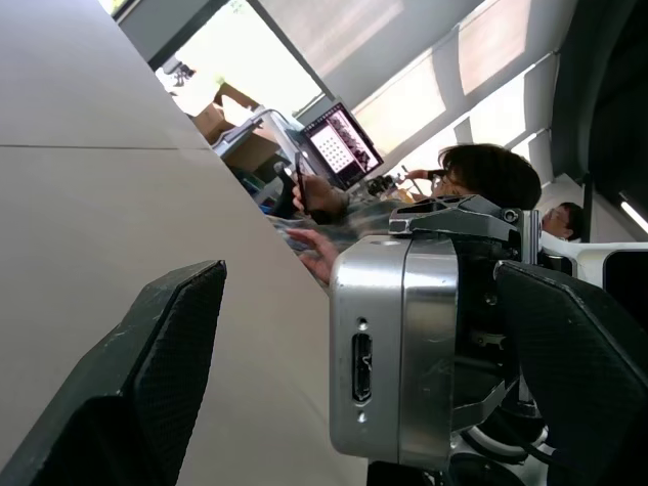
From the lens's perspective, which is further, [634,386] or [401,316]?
[401,316]

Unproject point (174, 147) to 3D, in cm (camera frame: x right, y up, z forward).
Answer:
(-17.6, 11.3, 47.5)

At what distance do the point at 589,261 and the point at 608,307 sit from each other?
0.091m

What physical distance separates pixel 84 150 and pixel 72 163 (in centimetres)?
2.6

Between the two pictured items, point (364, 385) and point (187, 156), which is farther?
point (187, 156)

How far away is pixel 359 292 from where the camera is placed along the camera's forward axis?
0.097 metres

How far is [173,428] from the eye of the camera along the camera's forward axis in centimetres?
6.8

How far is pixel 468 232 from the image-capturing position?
0.129 m

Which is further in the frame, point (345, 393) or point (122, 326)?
point (345, 393)

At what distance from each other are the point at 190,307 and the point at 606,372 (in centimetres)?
7.3

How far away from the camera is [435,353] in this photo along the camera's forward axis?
0.093 m

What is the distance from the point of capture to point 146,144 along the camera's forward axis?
0.418 metres

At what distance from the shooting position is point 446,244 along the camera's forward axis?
0.384 ft

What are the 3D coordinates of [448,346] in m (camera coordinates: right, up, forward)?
(0.029, -0.024, 0.093)

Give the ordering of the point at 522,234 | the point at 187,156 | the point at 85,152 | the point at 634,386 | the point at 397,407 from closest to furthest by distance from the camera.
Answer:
the point at 634,386 < the point at 397,407 < the point at 522,234 < the point at 85,152 < the point at 187,156

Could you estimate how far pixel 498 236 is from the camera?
5.31 inches

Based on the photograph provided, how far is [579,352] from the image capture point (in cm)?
6.9

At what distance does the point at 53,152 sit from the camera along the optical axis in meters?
0.291

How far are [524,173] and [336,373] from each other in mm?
977

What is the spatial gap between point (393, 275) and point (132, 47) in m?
0.627

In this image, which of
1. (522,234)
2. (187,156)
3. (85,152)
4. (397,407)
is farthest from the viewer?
(187,156)

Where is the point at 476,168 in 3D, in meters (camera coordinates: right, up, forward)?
(0.358, 0.176, 0.939)
